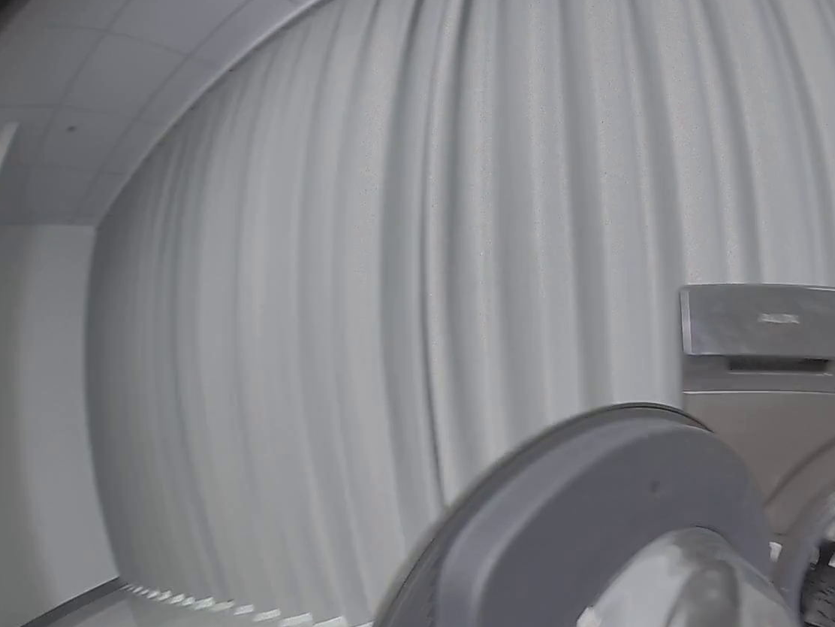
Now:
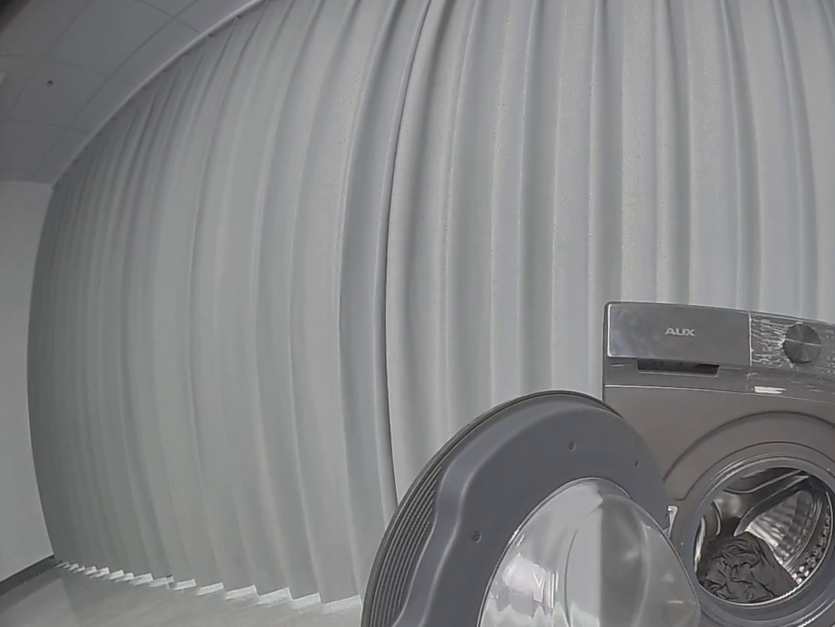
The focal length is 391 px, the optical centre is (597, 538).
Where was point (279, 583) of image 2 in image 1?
[334, 611]
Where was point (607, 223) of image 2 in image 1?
[663, 210]
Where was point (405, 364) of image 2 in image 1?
[452, 381]
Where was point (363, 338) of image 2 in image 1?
[406, 355]
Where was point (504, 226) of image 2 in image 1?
[549, 223]
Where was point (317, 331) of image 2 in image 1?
[359, 351]
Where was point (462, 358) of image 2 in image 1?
[513, 371]
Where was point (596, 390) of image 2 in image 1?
[672, 399]
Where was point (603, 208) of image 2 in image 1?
[657, 194]
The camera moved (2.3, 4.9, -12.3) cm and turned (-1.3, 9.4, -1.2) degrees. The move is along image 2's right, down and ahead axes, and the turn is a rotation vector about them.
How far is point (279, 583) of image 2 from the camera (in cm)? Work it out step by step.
In image 1: (334, 611)
Lens distortion: too large to triangulate
Depth ≈ 129.9 cm
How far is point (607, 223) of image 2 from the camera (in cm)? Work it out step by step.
In image 1: (663, 210)
Lens distortion: too large to triangulate
Depth ≈ 89.5 cm
